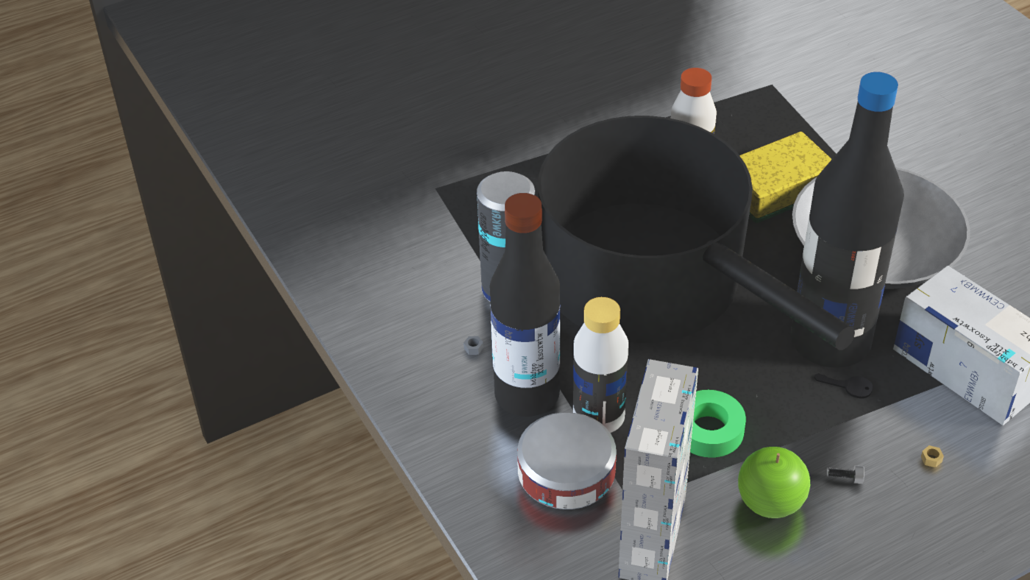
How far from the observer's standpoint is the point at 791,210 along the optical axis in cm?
156.6

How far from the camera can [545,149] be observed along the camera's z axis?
1642 mm

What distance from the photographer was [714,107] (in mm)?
1517

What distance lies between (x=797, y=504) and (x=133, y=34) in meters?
0.991

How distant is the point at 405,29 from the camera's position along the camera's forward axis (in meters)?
1.798

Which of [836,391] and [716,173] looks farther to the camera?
[716,173]

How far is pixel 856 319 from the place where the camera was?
53.95 inches

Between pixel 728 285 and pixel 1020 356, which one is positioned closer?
pixel 1020 356

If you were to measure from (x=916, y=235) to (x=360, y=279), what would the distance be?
556 millimetres

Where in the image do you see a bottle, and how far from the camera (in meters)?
(525, 315), 1.286 meters

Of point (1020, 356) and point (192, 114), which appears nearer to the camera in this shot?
point (1020, 356)

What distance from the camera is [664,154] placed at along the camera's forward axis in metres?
1.522

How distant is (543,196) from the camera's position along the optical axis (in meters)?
1.459

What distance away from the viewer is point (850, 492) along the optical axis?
1315 mm

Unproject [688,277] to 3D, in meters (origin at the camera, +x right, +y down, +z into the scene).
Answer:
(0.157, -0.011, 1.385)

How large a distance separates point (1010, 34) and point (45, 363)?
1.628 m

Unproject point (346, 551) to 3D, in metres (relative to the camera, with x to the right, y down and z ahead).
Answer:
(-0.251, 0.391, 2.283)

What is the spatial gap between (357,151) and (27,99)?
1644 mm
